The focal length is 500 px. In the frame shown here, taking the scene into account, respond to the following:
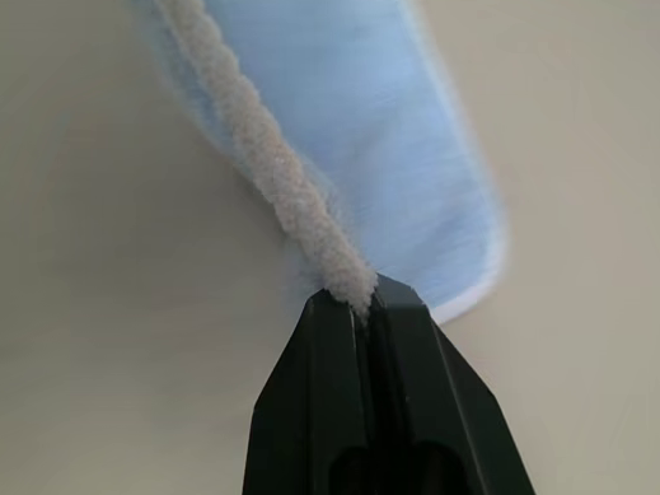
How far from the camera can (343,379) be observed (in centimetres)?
6.4

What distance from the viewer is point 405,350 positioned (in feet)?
0.221

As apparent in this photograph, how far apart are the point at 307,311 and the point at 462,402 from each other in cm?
2.6

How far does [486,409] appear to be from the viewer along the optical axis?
0.065 metres

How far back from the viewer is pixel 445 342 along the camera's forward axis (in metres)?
0.073

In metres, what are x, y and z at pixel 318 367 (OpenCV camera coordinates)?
(-0.002, 0.016, 0.066)

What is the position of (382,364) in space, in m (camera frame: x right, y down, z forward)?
(0.007, 0.016, 0.069)

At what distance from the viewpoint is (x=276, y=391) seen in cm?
6.5

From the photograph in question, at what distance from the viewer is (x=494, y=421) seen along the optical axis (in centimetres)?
6.3

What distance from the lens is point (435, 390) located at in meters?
0.063

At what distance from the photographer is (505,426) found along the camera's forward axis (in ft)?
0.208
